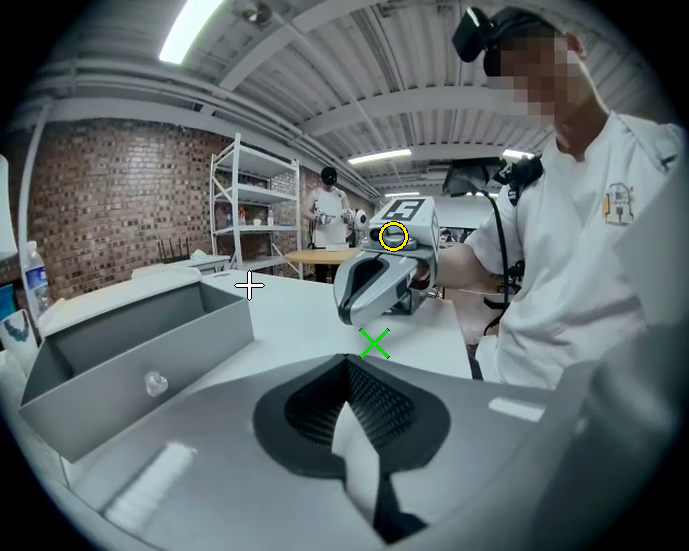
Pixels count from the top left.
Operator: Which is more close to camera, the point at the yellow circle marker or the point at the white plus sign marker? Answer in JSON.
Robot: {"result": "point at the yellow circle marker"}
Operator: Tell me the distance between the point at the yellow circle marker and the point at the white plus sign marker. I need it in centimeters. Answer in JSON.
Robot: {"result_cm": 40.0}
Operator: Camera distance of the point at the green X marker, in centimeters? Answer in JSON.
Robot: {"result_cm": 18.8}
